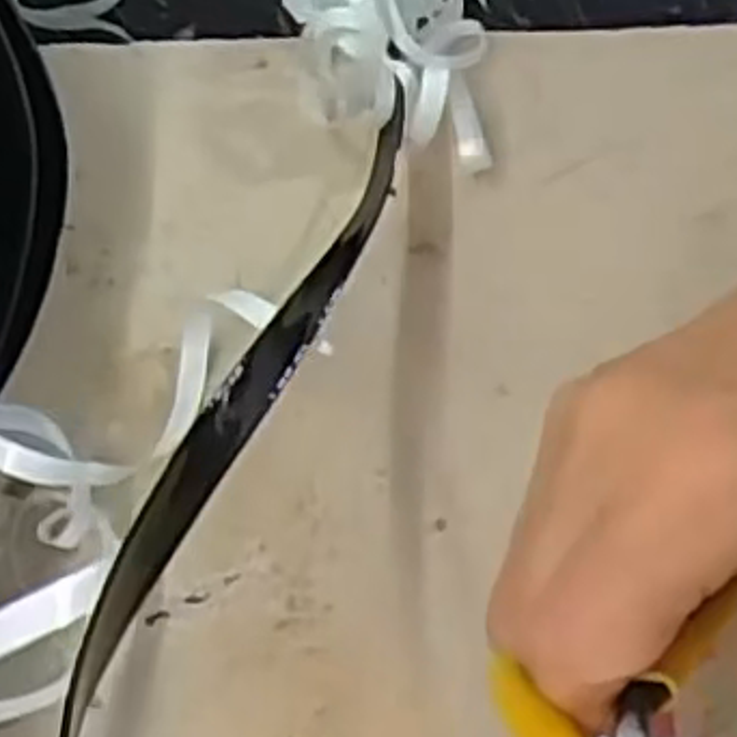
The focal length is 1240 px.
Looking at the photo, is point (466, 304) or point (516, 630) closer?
point (516, 630)

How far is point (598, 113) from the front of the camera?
0.406 m

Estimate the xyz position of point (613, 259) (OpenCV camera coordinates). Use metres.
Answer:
(0.075, -0.034, 0.387)

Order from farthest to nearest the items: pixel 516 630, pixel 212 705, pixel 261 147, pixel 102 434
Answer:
1. pixel 261 147
2. pixel 102 434
3. pixel 212 705
4. pixel 516 630

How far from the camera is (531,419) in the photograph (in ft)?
1.191

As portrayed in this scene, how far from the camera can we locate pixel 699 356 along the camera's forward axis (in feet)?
0.795

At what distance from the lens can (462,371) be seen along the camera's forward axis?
370 millimetres

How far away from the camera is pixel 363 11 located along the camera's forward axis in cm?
37.3

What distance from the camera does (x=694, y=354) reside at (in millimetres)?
243

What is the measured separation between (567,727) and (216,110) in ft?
0.855

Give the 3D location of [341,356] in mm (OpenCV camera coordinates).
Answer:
(-8, -4, 372)

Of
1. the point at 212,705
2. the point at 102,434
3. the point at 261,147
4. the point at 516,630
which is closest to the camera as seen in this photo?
the point at 516,630

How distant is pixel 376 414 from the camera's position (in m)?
0.365

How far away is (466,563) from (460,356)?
62 millimetres

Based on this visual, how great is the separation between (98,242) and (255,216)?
5.1 centimetres

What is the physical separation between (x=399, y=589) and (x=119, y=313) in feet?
0.394

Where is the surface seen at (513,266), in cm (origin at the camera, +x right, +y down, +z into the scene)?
(4.5, -3.2, 38.6)

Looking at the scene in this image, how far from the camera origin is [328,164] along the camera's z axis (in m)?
0.401

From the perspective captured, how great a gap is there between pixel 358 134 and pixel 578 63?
3.19 inches

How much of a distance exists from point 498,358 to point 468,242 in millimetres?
42

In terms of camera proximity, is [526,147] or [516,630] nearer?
[516,630]

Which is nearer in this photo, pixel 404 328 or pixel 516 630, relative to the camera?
pixel 516 630

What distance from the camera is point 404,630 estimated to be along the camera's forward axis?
34.1 cm
